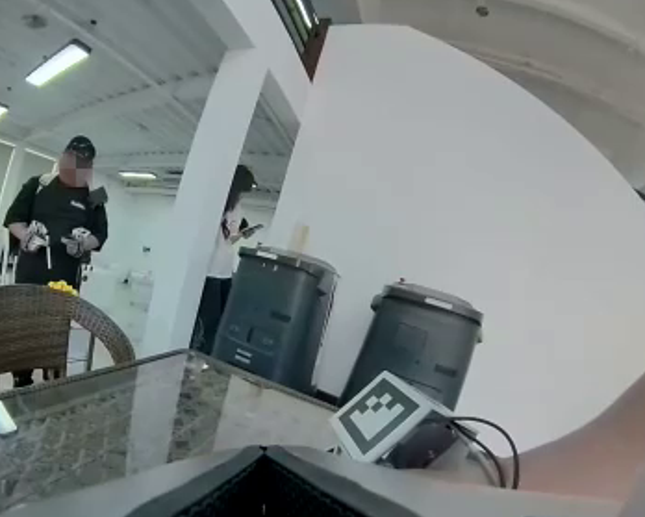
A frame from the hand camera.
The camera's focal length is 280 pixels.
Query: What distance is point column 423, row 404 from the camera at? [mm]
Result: 169 mm
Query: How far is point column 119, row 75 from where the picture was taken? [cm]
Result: 215.3 cm
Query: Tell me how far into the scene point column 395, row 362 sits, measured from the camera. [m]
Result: 1.343 m
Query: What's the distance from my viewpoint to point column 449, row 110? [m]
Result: 2.218 m
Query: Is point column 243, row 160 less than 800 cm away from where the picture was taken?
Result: Yes
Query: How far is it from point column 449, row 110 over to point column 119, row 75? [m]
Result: 3.008 m
